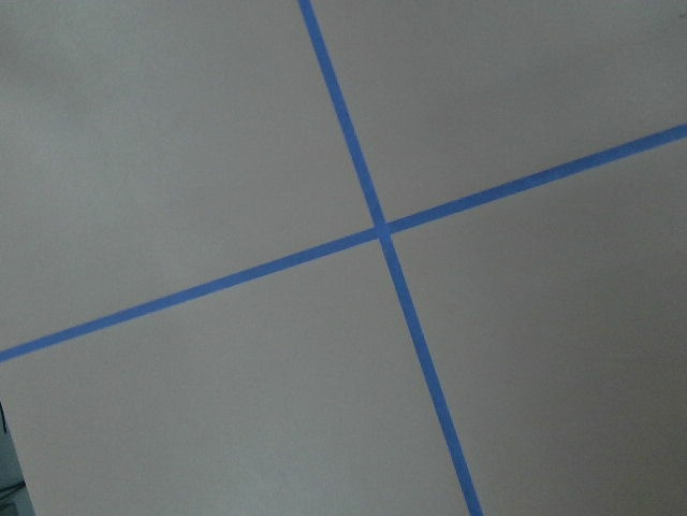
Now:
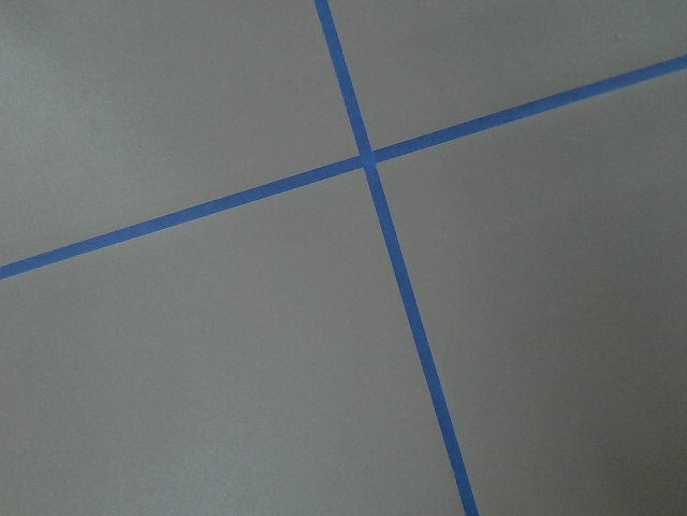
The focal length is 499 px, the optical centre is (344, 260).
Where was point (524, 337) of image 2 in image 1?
[542, 402]
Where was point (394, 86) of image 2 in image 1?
[407, 159]
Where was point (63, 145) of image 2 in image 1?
[106, 223]
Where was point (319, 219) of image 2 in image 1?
[338, 288]
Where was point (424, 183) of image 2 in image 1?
[438, 252]
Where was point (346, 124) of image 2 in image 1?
[361, 197]
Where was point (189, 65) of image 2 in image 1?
[214, 146]
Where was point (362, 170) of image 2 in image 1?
[377, 241]
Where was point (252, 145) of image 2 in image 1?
[274, 220]
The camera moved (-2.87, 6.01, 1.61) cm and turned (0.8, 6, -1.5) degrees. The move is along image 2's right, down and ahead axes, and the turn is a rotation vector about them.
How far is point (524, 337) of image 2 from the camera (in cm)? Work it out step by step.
In image 1: (542, 402)
Lens distortion: small
With the camera's turn undone = (542, 402) rotated by (-0.8, -6, 1.5) degrees = (481, 409)
Parallax in y = 409 - 337 = 72 px
Pixels from centre = 409 - 260 = 149 px
Depth = (focal length * move down - pixels from centre * move ahead) / parallax = (499 * 6.01 - 149 * 1.61) / 72 = (2998.99 - 239.89) / 72 = 2759.1 / 72 = 38.3 cm
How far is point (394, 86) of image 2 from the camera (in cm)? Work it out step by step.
In image 1: (407, 159)
Lens distortion: small
With the camera's turn undone = (407, 159) rotated by (-0.8, -6, 1.5) degrees = (357, 168)
Parallax in y = 168 - 86 = 82 px
Pixels from centre = 168 - 260 = -92 px
Depth = (focal length * move down - pixels from centre * move ahead) / parallax = (499 * 6.01 - (-92) * 1.61) / 82 = (2998.99 - (-148.12)) / 82 = 3147.11 / 82 = 38.4 cm
